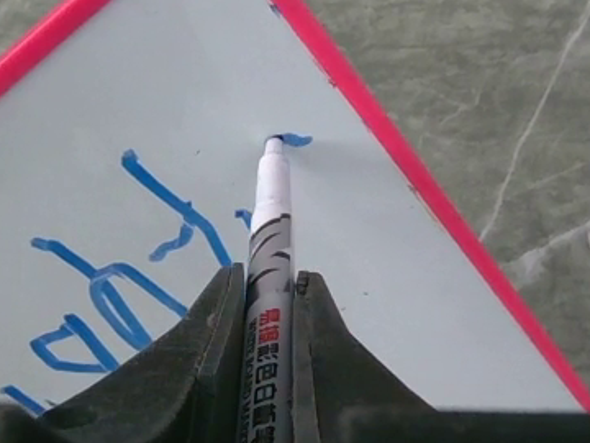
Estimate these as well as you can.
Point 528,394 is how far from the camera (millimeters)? 274mm
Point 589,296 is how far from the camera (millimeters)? 344mm
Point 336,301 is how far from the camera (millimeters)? 220mm
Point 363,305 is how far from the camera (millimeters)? 224mm
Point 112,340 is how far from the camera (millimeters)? 205mm
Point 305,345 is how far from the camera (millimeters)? 99mm
